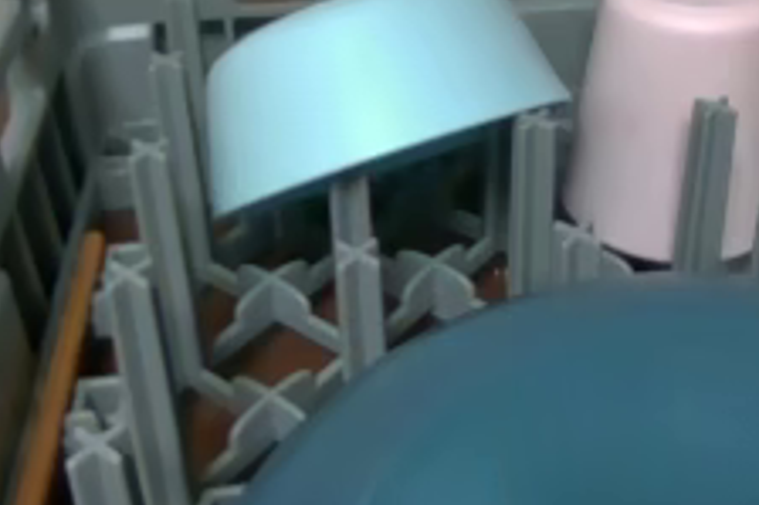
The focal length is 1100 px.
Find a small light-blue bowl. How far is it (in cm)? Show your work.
Position in the image: (404, 62)
Opposite edges: (209, 131), (524, 24)
Apparent size = sqrt((524 - 209)**2 + (131 - 24)**2) = 333 px
Actual size ~ 9.6 cm
Depth = focal length * actual size / apparent size = 1100 * 9.6 / 333 = 31.7 cm
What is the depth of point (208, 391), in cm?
31.3
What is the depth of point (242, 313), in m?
0.34
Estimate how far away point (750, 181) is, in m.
0.34
